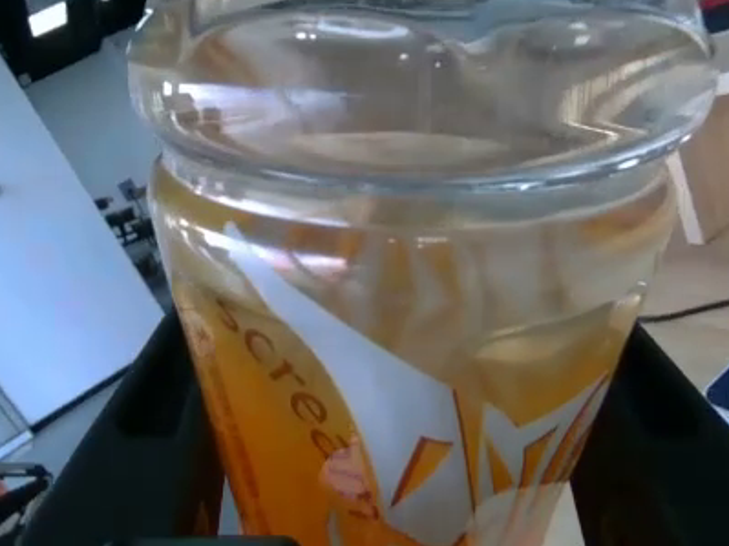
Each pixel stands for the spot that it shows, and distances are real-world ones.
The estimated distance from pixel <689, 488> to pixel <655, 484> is 4 mm.
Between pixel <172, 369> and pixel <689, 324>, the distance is 516 mm.
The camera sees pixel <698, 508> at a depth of 69 mm.
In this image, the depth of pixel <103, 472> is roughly 73 mm.
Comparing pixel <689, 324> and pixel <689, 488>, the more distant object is pixel <689, 324>.
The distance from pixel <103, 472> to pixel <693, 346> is 506 mm.
